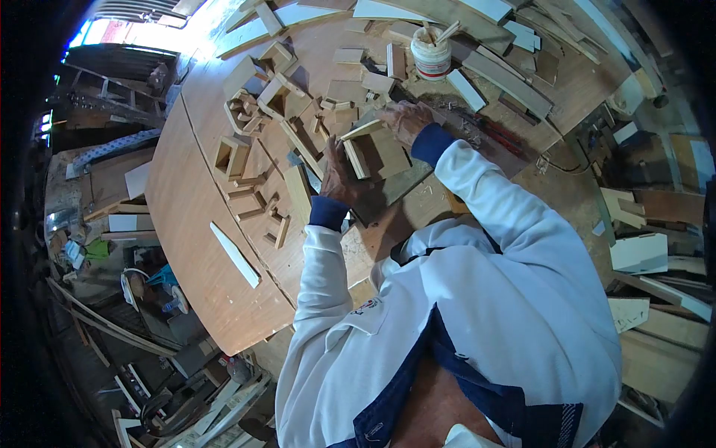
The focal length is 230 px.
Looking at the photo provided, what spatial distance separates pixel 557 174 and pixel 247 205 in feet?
4.977

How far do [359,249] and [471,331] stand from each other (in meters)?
0.416

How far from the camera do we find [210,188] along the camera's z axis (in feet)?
2.303

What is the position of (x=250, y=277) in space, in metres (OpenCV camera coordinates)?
(-0.413, 0.158, 0.707)

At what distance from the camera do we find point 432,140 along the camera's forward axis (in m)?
0.326

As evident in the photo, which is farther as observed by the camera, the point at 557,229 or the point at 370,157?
the point at 370,157

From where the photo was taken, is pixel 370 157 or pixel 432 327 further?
pixel 370 157

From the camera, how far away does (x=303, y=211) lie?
0.553 meters

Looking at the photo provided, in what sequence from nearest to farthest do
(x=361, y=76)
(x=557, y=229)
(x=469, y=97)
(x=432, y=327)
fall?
(x=432, y=327) → (x=557, y=229) → (x=469, y=97) → (x=361, y=76)

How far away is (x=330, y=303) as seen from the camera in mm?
383

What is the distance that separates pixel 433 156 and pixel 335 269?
0.259 metres

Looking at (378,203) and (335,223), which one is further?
(378,203)

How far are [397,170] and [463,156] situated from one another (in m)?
0.171

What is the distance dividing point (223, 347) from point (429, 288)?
123.7cm

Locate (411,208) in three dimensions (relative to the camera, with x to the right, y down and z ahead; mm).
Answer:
(91, -53, 511)

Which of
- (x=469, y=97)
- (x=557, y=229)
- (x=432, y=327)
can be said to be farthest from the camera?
(x=469, y=97)

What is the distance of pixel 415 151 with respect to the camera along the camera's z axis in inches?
13.58

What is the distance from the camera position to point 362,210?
0.504m

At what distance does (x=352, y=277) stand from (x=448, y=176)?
36.7cm

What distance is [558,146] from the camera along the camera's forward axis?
91.0 cm

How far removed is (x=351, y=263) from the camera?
22.95 inches

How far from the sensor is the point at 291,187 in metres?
0.549

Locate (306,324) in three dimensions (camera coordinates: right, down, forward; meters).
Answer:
(-0.105, 0.153, 0.347)
